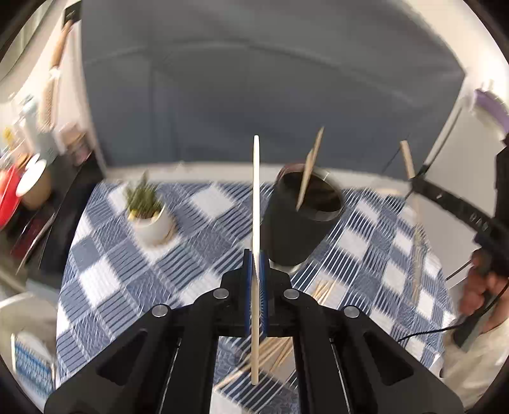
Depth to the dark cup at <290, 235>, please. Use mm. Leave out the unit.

264

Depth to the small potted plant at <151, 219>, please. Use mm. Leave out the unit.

282

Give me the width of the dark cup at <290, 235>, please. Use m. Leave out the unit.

0.095

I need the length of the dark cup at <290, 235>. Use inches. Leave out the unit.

6.7

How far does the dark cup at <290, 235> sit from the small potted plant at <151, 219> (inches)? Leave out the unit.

8.5

